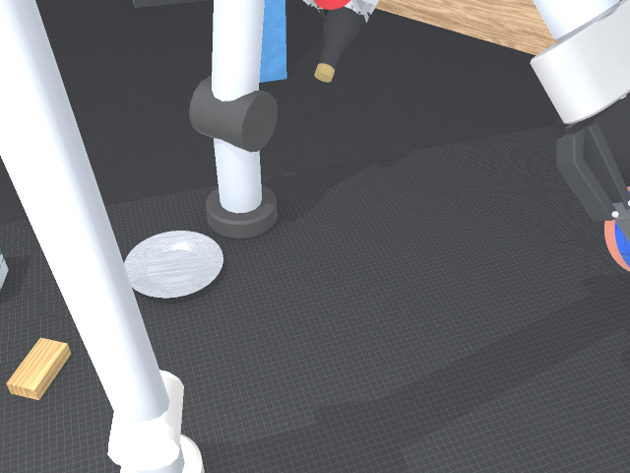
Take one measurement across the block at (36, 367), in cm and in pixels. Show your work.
Physical size ≈ 4.3 cm
Edge pixels: (25, 359), (53, 379)
Size in the image = sqrt((53 - 25)^2 + (379 - 359)^2) = 34 px
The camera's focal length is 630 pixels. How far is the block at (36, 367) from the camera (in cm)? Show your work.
Distance = focal length * physical size / size in the image = 630 * 4.3 / 34 = 79.7 cm
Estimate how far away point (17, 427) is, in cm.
71.7
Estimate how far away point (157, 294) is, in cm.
86.1
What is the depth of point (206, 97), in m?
0.859
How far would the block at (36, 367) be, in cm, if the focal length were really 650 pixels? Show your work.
Distance = focal length * physical size / size in the image = 650 * 4.3 / 34 = 82.2 cm
